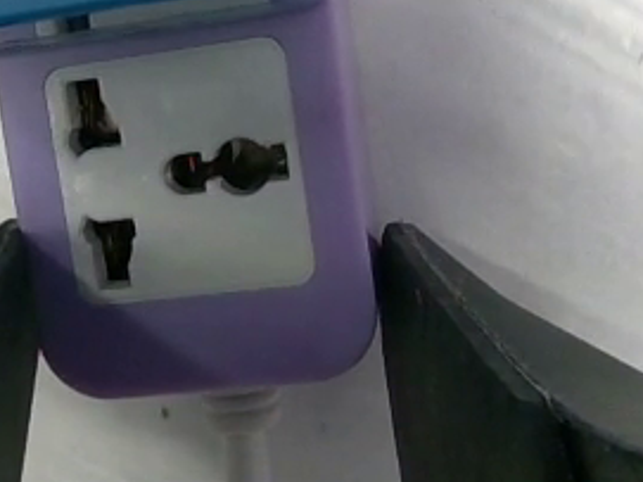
- distance from camera to the spot at (535, 252)?
- Approx. 6.1 inches
- Between the spot at (542, 264) and the spot at (425, 445), what's closest to the camera?
- The spot at (425, 445)
- If you stretched a string from the spot at (164, 281) straight to the spot at (425, 445), how long would it be?
- Approx. 1.6 inches
- Is the spot at (20, 454) or the spot at (466, 423) the nearer one?
- The spot at (466, 423)
- Range to the spot at (532, 27)?
- Approx. 5.8 inches
- How far back from the lens is the spot at (164, 281)?
- Approx. 5.2 inches
- How far apart are the spot at (20, 454) and the spot at (532, 27) in real space, point to point?
- Approx. 3.9 inches
